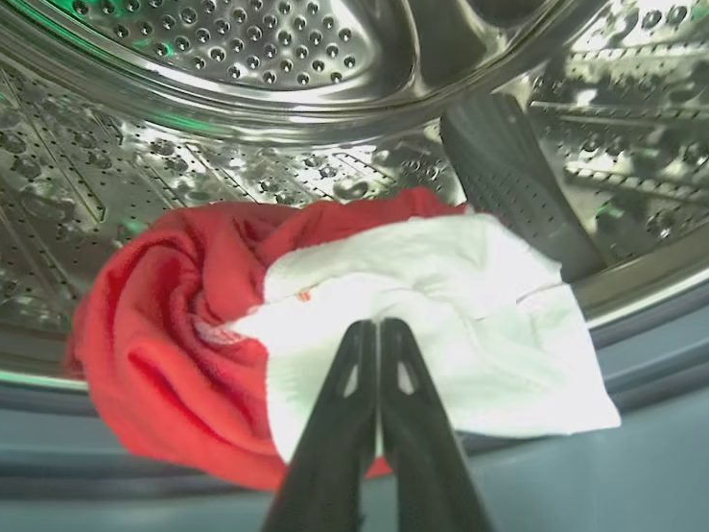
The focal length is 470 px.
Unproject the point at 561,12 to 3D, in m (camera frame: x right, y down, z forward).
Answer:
(0.129, -0.158, 0.282)

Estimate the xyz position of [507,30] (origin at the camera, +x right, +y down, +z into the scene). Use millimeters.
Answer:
(100, -155, 303)

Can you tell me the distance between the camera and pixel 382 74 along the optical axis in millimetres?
333

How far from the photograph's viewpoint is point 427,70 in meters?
0.327

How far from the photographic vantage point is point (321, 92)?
1.112ft

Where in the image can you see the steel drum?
[240, 22]

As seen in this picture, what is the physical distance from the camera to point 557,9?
0.282 m

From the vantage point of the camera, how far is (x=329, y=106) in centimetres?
34.2

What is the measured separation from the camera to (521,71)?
30.2 cm

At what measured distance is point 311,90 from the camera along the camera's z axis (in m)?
0.338

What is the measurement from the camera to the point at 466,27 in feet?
1.008
